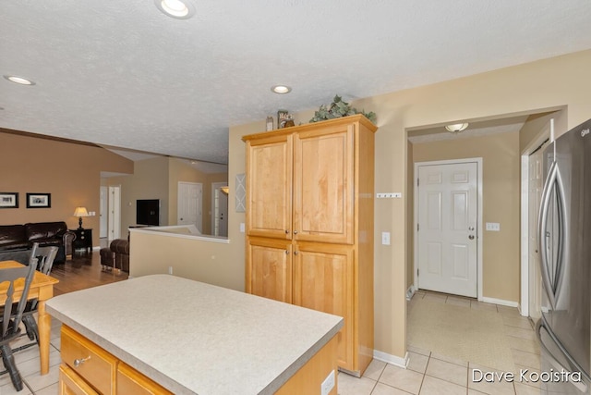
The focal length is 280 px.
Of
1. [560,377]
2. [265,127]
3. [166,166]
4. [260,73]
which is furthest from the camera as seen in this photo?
[166,166]

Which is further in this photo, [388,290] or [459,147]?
[459,147]

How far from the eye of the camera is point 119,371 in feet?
3.23

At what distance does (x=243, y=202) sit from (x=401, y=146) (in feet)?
6.41

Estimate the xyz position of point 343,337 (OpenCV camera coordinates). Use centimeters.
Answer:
(39, 111, 226)

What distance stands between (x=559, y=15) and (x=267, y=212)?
2.27 metres

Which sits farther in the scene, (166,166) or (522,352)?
(166,166)

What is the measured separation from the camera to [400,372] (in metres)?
2.37

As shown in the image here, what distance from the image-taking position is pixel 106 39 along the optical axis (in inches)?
66.4

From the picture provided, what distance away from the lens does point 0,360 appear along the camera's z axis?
8.09 ft

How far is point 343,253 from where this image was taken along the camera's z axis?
7.33 ft

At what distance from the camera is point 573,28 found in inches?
61.9

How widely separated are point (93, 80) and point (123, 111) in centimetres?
81

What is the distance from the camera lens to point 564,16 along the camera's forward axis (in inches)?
57.7

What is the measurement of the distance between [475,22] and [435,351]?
8.77 ft

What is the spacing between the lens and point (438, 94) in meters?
2.31

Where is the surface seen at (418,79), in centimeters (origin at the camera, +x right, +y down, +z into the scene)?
(97, -93, 223)

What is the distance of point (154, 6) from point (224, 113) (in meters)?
1.70

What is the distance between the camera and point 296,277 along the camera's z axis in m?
2.44

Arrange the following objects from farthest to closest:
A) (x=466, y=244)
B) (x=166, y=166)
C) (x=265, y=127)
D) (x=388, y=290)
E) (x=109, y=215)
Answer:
(x=109, y=215) → (x=166, y=166) → (x=466, y=244) → (x=265, y=127) → (x=388, y=290)

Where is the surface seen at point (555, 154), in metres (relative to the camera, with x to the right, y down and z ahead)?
(1.37, -0.22, 1.49)

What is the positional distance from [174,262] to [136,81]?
2.73m

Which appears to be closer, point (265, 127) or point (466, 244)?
point (265, 127)
